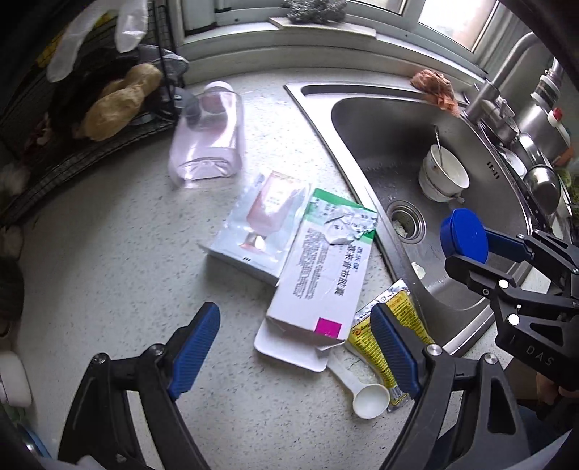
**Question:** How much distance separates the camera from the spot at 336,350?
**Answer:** 0.155 m.

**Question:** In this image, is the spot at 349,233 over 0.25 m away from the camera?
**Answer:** No.

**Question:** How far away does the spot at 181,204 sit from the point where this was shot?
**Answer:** 0.185 m.

